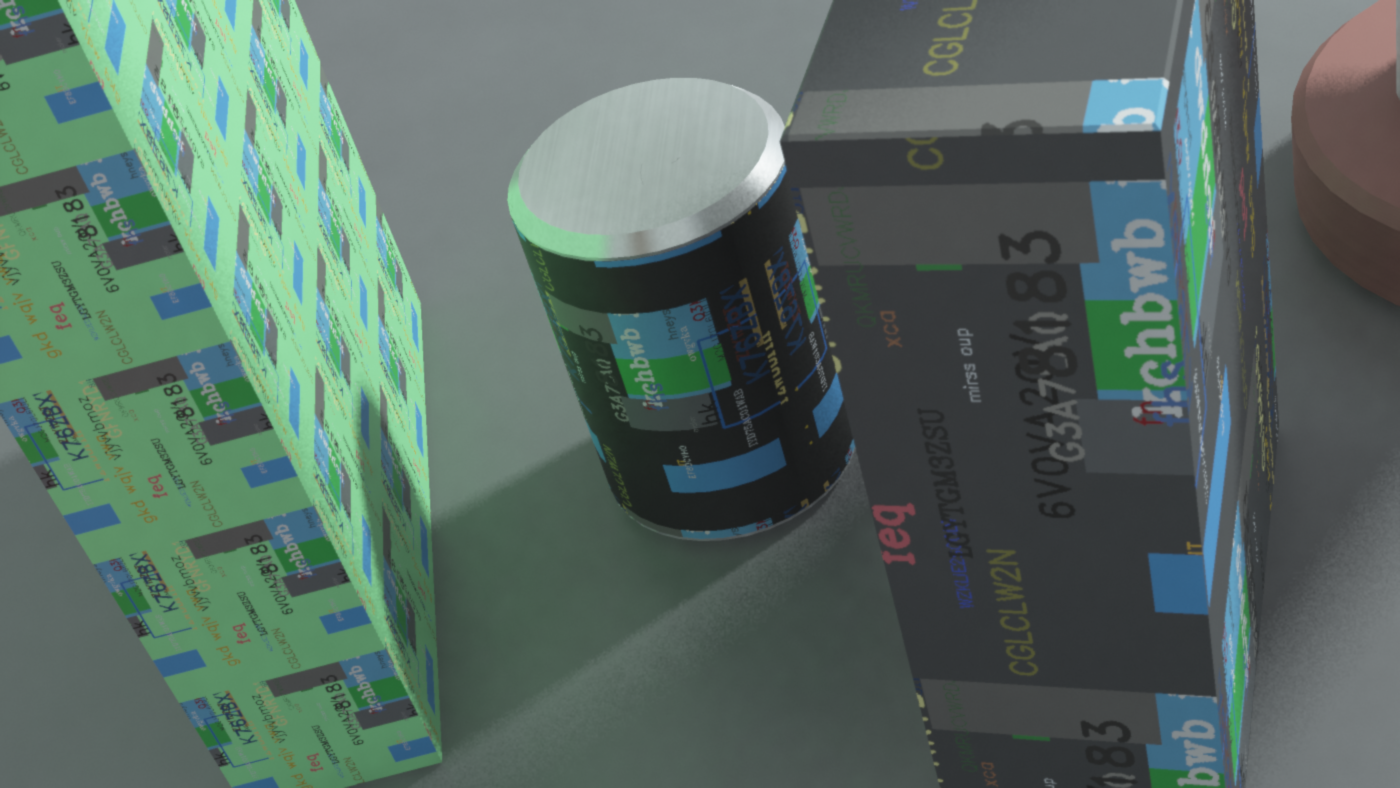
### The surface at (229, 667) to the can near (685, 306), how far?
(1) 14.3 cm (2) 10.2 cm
1

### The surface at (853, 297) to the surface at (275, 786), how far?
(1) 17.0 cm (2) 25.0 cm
2

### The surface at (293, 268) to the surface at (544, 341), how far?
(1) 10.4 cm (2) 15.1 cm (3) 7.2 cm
2

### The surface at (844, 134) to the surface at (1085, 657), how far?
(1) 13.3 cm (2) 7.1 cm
1

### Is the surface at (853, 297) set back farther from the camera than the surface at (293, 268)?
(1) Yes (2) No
2

